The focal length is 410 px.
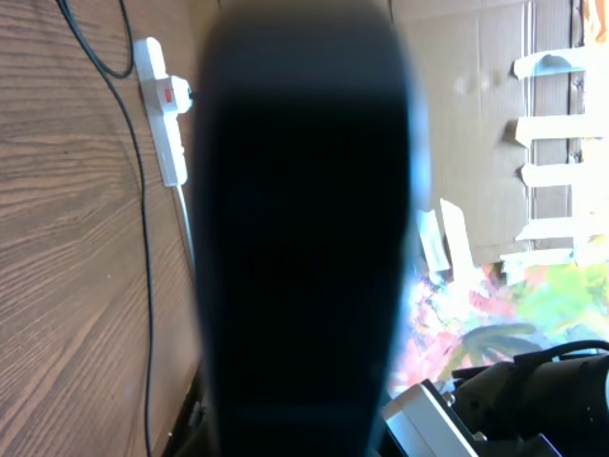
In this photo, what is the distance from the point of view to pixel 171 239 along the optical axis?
1.968 feet

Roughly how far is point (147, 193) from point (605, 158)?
1067 mm

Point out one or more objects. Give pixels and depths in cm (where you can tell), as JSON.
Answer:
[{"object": "phone", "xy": [298, 229]}, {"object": "socket", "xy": [165, 116], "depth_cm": 57.0}]

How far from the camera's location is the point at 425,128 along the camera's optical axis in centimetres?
100.3

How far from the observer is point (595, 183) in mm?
1046

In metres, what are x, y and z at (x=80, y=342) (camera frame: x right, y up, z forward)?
(-0.192, -0.097, 0.342)

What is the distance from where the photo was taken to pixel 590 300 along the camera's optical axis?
3.732 feet

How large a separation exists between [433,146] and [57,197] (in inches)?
34.36

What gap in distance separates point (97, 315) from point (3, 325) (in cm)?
11.4

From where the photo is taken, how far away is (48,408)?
0.065m

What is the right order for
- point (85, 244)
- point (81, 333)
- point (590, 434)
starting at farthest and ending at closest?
1. point (85, 244)
2. point (81, 333)
3. point (590, 434)

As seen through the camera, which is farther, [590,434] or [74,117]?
[74,117]

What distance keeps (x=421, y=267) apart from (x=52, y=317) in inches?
37.51

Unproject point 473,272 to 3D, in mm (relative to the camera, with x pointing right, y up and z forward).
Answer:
(452, -117, 1123)

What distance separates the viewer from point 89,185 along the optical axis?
390 millimetres

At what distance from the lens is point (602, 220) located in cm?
107.4

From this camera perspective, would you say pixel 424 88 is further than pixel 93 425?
Yes

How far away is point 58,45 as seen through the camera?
0.369 m
